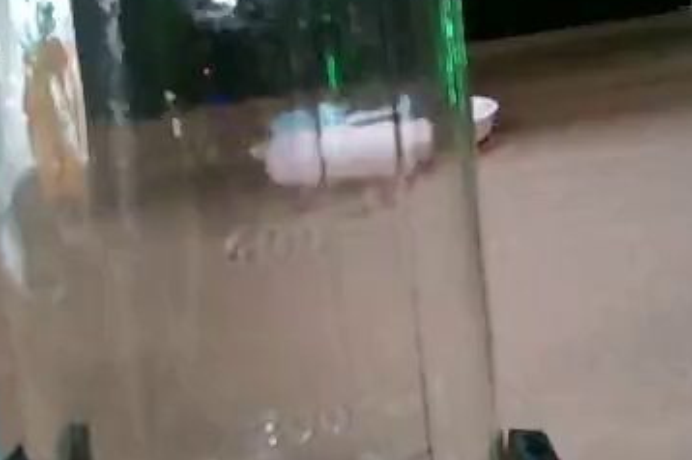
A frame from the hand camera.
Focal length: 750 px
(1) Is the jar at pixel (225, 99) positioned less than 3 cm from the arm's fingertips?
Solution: no
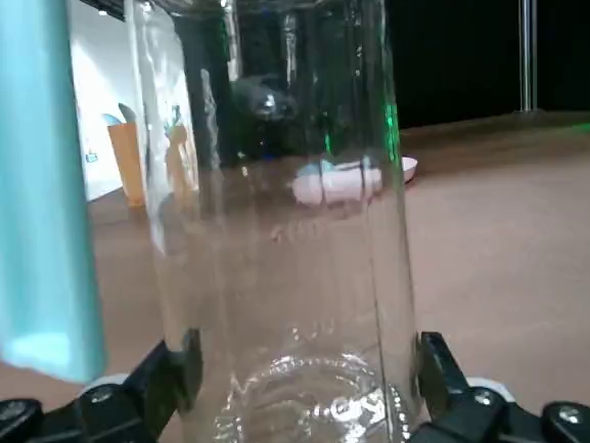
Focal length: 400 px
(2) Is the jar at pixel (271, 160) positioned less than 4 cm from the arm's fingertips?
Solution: no
